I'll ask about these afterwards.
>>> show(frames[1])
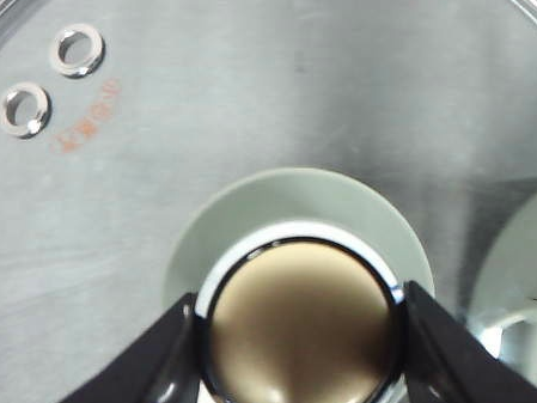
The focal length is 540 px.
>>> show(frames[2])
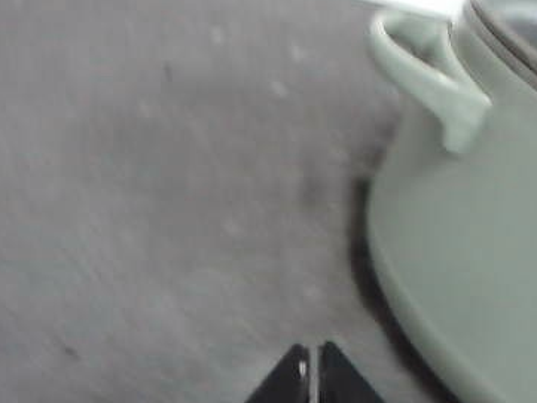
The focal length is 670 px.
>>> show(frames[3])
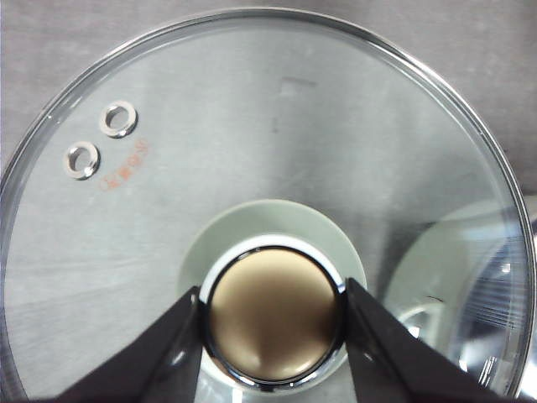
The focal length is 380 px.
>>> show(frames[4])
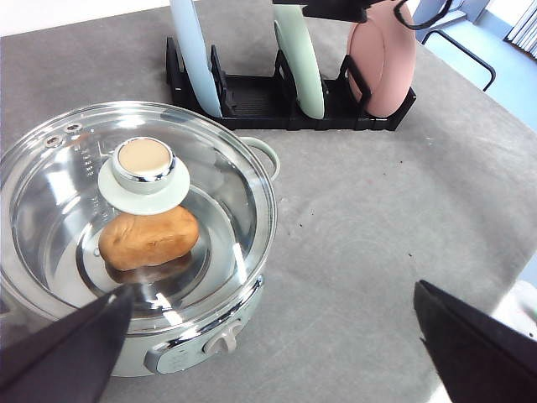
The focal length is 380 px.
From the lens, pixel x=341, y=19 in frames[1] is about 0.38 meters away.
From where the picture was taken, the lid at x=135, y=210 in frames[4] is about 0.30 meters away.
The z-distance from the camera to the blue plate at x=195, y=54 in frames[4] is 0.47 meters.
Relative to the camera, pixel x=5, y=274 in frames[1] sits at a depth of 0.39 meters.
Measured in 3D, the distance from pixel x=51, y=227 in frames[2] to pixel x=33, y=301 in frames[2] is 0.05 meters.
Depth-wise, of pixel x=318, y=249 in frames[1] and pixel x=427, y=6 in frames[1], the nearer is pixel x=318, y=249 in frames[1].
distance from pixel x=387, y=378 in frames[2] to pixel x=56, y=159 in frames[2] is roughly 0.19 meters
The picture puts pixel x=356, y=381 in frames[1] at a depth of 0.11 meters.
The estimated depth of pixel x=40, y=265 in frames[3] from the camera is 0.38 meters.
